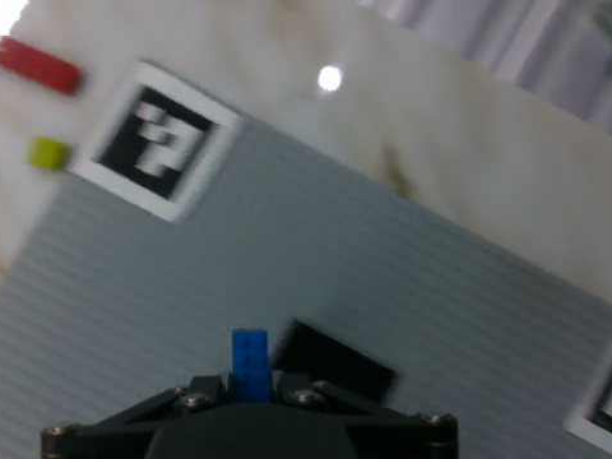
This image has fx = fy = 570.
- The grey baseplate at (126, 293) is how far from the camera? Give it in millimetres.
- 306 millimetres
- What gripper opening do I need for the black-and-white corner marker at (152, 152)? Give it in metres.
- 0.065 metres
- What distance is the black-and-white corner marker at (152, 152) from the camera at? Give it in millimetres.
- 312 millimetres
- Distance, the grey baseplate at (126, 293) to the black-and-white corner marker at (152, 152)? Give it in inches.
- 3.0 inches
